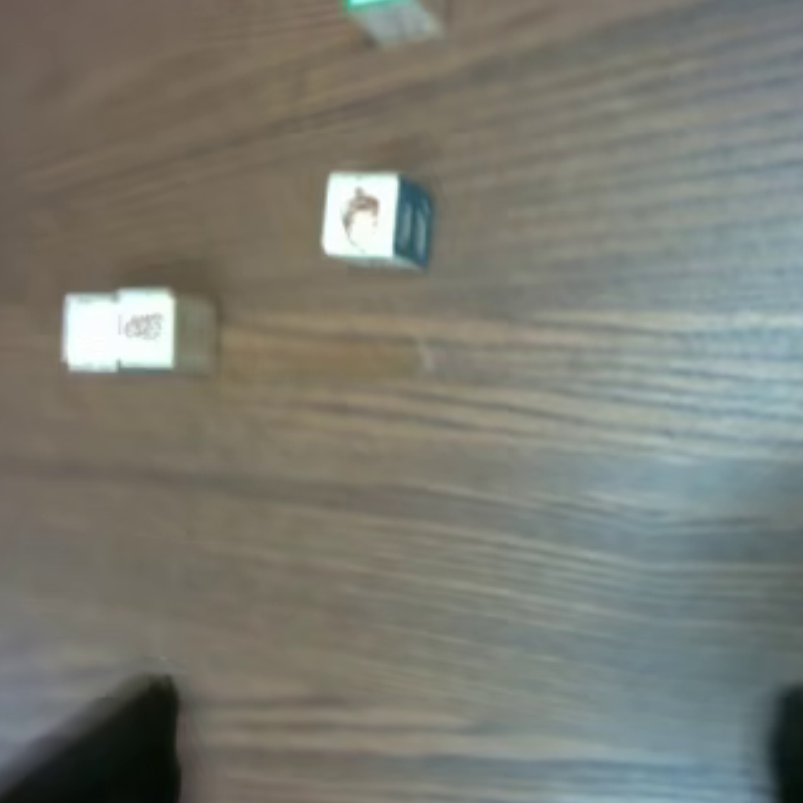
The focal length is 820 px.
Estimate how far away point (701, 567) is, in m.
0.30
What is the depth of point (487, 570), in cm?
32.5
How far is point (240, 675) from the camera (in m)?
0.37
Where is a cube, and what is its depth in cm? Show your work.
Position in the image: (376, 202)
Edges: (326, 217), (432, 223)
Size in pixels = √((432 - 326)² + (223 - 217)²) = 106 px
Physical size ≈ 4.1 cm
Distance from the camera = focal length × physical size / size in pixels = 820 × 4.1 / 106 = 31.7 cm
